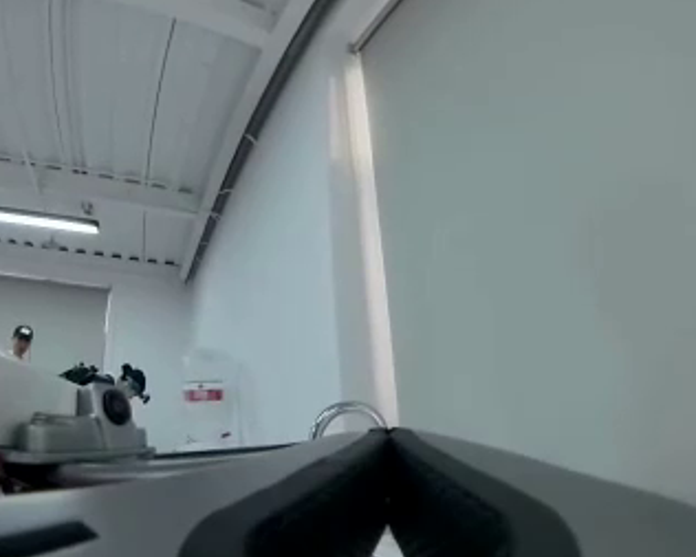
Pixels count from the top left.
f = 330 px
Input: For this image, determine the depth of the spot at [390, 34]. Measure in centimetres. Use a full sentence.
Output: The distance between the lens and the spot at [390, 34] is 117.8 centimetres.
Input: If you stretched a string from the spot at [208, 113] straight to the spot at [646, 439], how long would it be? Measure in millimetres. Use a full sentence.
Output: Measured point to point, the spot at [208, 113] and the spot at [646, 439] are 2700 millimetres apart.
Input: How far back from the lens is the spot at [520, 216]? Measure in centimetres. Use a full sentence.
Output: In camera coordinates, the spot at [520, 216] has a depth of 63.9 centimetres.
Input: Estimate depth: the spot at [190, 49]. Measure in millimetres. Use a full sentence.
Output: Seen from the camera, the spot at [190, 49] lies at a depth of 1654 millimetres.
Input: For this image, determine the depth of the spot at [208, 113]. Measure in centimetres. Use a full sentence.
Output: The depth of the spot at [208, 113] is 214.4 centimetres.
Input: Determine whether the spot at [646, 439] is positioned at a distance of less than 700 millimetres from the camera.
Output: Yes
